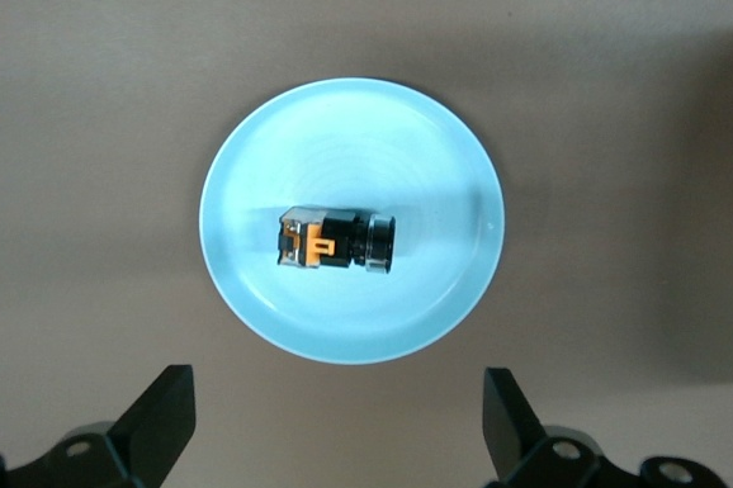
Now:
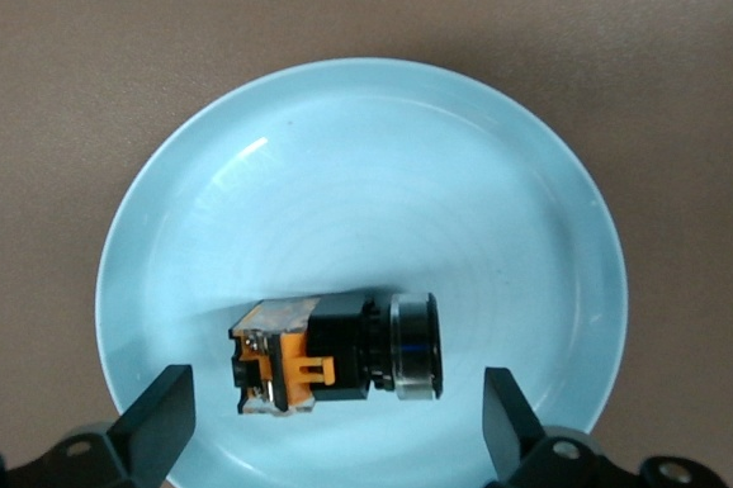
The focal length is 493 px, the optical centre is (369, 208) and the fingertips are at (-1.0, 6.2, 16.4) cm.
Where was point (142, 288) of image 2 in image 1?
[225, 188]
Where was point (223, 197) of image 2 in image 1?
[282, 142]
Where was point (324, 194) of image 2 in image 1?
[340, 150]
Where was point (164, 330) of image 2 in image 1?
[234, 215]
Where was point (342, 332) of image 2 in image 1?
[341, 228]
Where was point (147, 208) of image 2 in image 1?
[237, 144]
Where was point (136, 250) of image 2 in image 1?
[227, 166]
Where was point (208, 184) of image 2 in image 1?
[274, 134]
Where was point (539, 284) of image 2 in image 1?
[458, 224]
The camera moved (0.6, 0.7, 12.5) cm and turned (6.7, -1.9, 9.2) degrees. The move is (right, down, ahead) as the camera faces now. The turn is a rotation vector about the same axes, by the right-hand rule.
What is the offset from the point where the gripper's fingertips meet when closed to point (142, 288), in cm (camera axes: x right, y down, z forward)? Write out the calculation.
Same point in image 1: (225, 188)
Lens distortion: small
With the camera's turn undone = (225, 188) rotated by (-6.7, 1.9, -9.2) degrees = (245, 267)
Shift in x = 245 − 142 = 103 px
Pixels from centre = 245 − 369 = -124 px
Depth = (focal length × move right − pixels from centre × move ahead) ÷ shift = (493 × 0.6 − (-124) × 12.5) ÷ 103 = (295.8 − (-1550)) ÷ 103 = 1845.8 ÷ 103 = 17.9 cm
Right of the camera = (x − centre x) × depth ÷ focal length = (142 − 369) × 17.9 ÷ 493 = -8.2 cm
Down from the camera = (y − centre y) × depth ÷ focal length = (288 − 208) × 17.9 ÷ 493 = 2.9 cm
From the fingertips = (right, down, depth) − fingertips = (-8.2, 2.9, 17.9) − (-1.0, 6.2, 16.4) = (-7.2, -3.3, 1.5) cm
Between the fingers? no
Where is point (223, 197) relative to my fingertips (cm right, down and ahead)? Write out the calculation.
Same point in image 1: (282, 142)
Lens distortion: small
With the camera's turn undone = (282, 142) rotated by (-6.7, 1.9, -9.2) degrees = (295, 213)
Shift in x = 295 − 223 = 72 px
Pixels from centre = 295 − 369 = -74 px
Depth = (focal length × move right − pixels from centre × move ahead) ÷ shift = (493 × 0.6 − (-74) × 12.5) ÷ 72 = (295.8 − (-925)) ÷ 72 = 1220.8 ÷ 72 = 17.0 cm
Right of the camera = (x − centre x) × depth ÷ focal length = (223 − 369) × 17.0 ÷ 493 = -5.0 cm
Down from the camera = (y − centre y) × depth ÷ focal length = (197 − 208) × 17.0 ÷ 493 = -0.4 cm
From the fingertips = (right, down, depth) − fingertips = (-5.0, -0.4, 17.0) − (-1.0, 6.2, 16.4) = (-4.0, -6.6, 0.6) cm
Between the fingers? no
